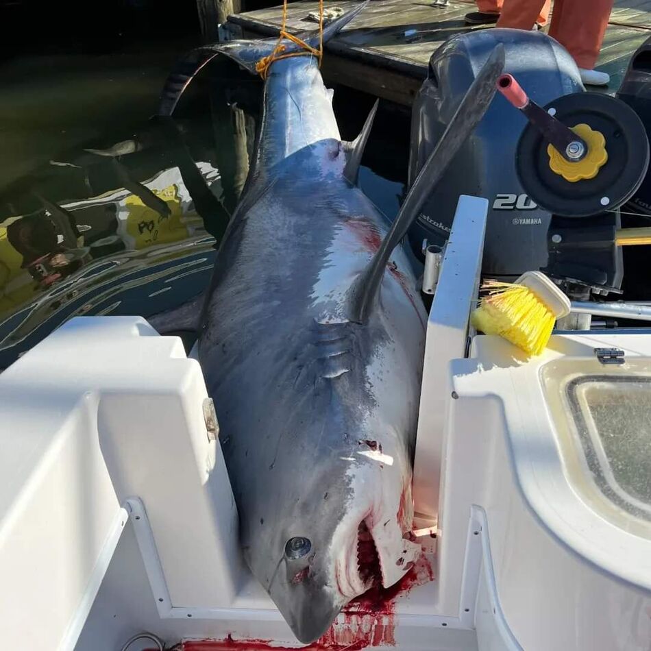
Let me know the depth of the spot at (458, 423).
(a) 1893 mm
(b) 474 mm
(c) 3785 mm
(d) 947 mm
a
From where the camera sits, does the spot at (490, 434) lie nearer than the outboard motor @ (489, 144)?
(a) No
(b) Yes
b
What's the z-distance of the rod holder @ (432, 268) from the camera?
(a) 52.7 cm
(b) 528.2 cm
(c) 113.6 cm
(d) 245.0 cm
d
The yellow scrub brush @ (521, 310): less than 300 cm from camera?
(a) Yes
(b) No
a
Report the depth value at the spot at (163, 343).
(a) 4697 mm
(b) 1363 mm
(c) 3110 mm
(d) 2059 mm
d
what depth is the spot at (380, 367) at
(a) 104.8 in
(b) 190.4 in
a
